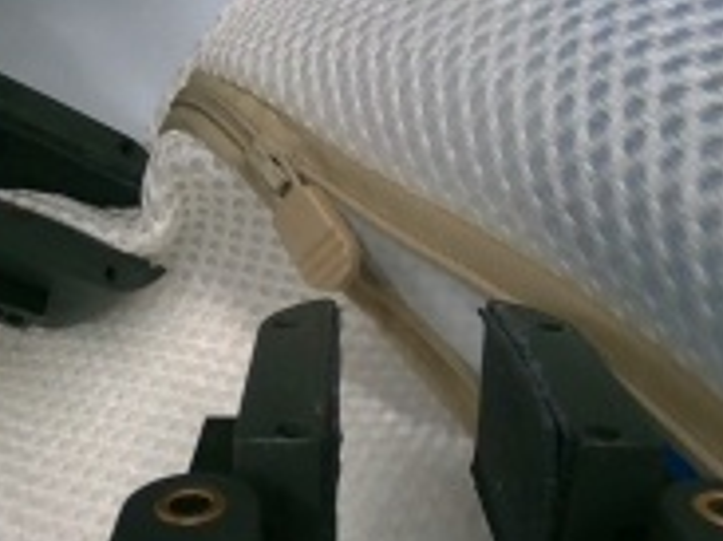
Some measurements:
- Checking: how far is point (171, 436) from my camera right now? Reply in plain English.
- From where the picture was taken, point (171, 436) is about 0.142 metres away.
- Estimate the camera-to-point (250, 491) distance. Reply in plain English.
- From the viewpoint of this photo, point (250, 491) is 0.066 metres away.
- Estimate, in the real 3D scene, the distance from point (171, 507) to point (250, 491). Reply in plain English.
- As the crow flies, point (171, 507) to point (250, 491) is 0.006 metres.
